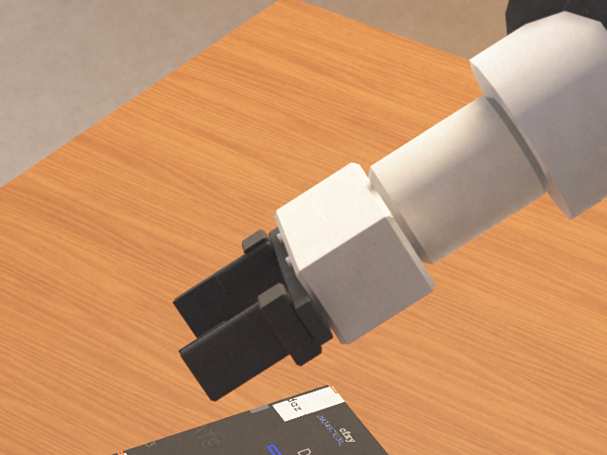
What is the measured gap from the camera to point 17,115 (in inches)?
109.19

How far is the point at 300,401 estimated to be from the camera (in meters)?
1.149

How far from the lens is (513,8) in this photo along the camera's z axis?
2.188 ft

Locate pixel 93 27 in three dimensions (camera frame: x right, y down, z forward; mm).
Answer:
(-338, -323, 2997)

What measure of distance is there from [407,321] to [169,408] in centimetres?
17.8

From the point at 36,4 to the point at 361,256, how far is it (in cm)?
250.1

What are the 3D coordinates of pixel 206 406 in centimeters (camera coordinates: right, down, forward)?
(-6.1, 11.2, 116.1)

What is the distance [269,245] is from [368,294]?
81 mm

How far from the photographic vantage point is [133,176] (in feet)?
4.486

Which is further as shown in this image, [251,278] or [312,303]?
[251,278]

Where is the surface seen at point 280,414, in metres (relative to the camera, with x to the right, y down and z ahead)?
(-0.014, 0.115, 1.138)

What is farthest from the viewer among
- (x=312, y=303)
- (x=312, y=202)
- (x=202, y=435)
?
(x=202, y=435)

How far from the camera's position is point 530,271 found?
128.7 cm

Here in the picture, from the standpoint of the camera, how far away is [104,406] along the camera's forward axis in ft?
3.800

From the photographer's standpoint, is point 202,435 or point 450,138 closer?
point 450,138

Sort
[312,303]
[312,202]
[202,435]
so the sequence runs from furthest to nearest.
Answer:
[202,435]
[312,202]
[312,303]

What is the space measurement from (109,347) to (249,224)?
16.7 cm

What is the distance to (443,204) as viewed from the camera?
647 mm

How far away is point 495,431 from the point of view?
3.773ft

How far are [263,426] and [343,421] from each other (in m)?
0.049

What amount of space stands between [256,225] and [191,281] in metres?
0.080

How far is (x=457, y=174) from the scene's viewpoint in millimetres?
646
